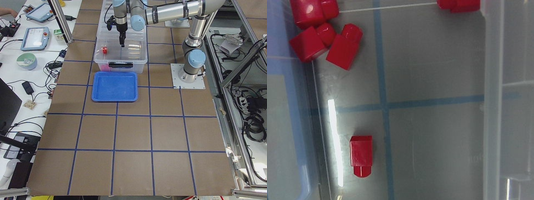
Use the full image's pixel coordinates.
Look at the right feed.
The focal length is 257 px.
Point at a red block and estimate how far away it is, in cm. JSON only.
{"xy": [361, 155], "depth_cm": 37.9}
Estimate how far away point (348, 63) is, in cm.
35.0
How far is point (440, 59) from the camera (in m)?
0.368
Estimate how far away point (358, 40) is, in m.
0.352
